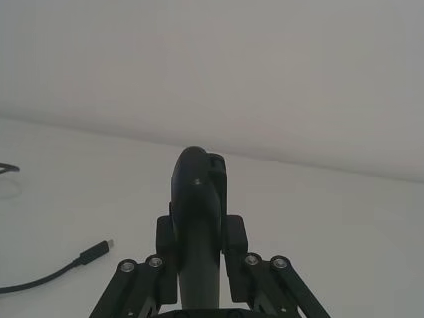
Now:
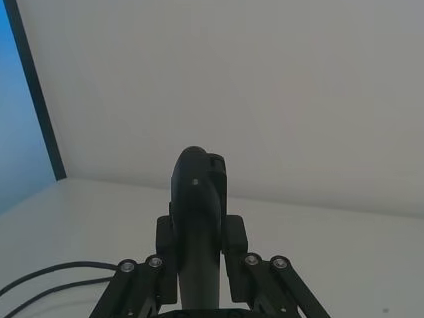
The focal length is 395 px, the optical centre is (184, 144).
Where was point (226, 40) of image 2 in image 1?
out of view
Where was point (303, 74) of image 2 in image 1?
[179, 17]
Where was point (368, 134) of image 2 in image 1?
[231, 80]
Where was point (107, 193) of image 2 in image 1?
out of view
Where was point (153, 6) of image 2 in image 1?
out of view
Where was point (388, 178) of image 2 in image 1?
[244, 122]
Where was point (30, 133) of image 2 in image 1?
out of view
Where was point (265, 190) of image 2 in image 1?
[138, 129]
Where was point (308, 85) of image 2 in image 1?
[183, 28]
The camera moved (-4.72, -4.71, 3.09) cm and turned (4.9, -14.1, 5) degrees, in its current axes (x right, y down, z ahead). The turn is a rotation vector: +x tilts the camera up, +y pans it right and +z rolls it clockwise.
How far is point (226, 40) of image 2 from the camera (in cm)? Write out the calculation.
Same point in image 1: out of view, so can't triangulate
Depth ~ 61.3 cm
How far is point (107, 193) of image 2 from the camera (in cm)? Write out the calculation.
Same point in image 1: out of view, so can't triangulate
Depth ~ 78.8 cm
